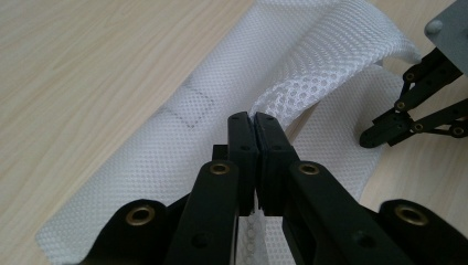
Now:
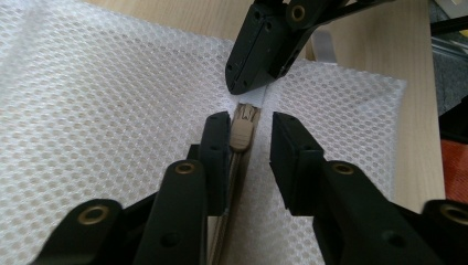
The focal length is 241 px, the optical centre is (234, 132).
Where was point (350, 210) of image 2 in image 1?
on the gripper
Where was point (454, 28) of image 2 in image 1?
out of view
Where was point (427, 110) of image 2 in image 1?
out of view
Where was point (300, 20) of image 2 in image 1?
moved
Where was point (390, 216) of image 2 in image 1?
on the gripper
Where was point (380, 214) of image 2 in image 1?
on the gripper
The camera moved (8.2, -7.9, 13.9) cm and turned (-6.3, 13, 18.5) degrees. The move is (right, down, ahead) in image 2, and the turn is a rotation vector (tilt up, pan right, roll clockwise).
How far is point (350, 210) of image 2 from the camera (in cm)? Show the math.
Match in image 1: it moves with the camera, so can't triangulate
Estimated depth ≈ 4.9 cm
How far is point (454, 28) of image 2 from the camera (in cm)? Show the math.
Match in image 1: out of view, so can't triangulate
Estimated depth ≈ 89.7 cm
